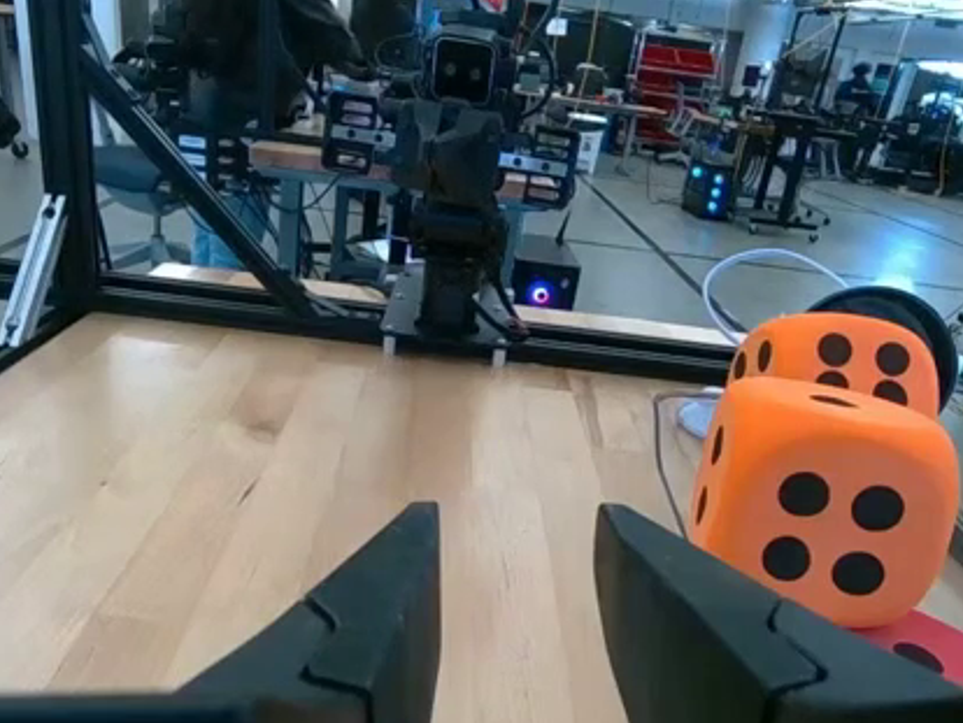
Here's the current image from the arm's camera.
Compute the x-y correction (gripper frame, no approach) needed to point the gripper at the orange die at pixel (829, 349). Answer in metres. 0.161m right, 0.041m down
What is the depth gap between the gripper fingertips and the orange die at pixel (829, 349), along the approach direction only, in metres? 0.239m
